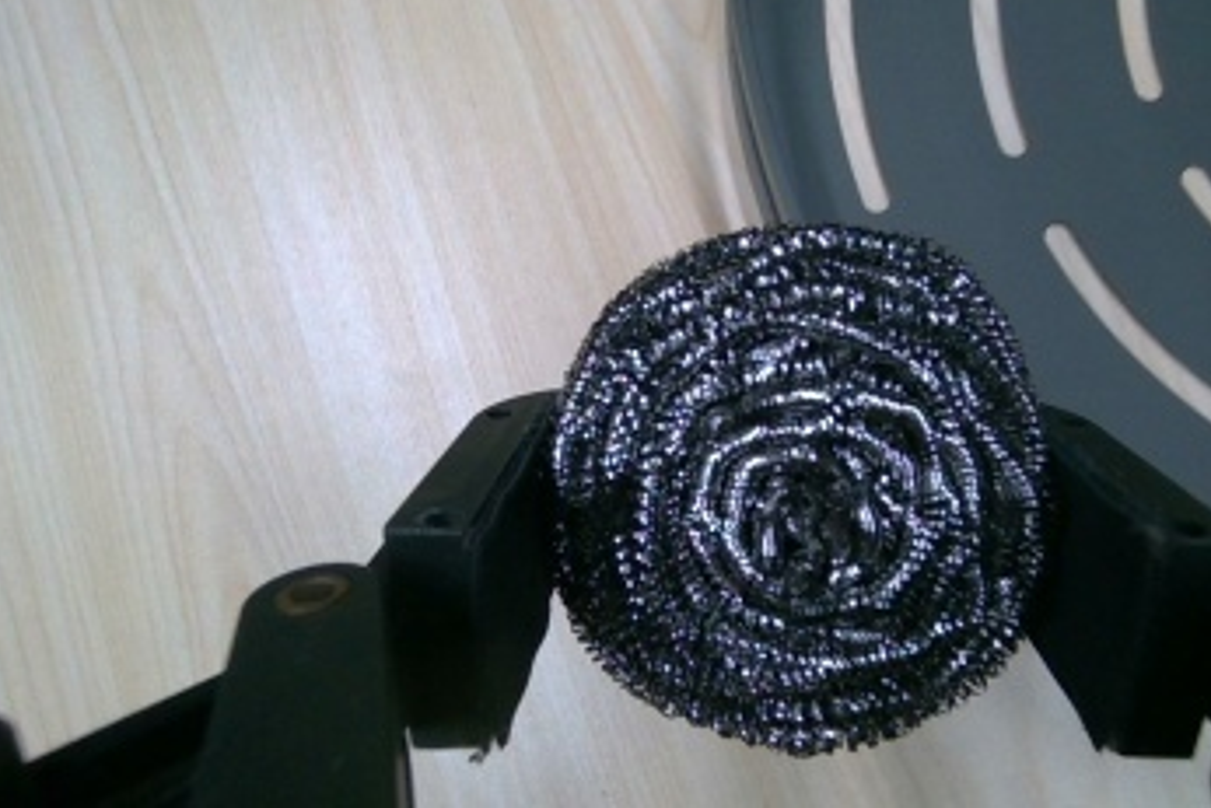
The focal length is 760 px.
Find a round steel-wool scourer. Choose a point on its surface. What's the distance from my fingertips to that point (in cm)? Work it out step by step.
Where the fingertips would meet: pixel (759, 432), depth: about 11.2 cm
Round steel-wool scourer: pixel (799, 442), depth: about 6.7 cm
Ahead = object depth - fingertip depth = 6.7 - 11.2 = -4.5 cm
Right of the fingertips: about 0.0 cm
Down from the fingertips: about -0.2 cm
Total distance = sqrt(ahead^2 + right^2 + down^2) = sqrt((-4.5)^2 + 0.0^2 + (-0.2)^2) = 4.5 cm
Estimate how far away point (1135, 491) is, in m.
0.07
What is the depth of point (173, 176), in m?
0.21
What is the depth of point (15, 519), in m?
0.20
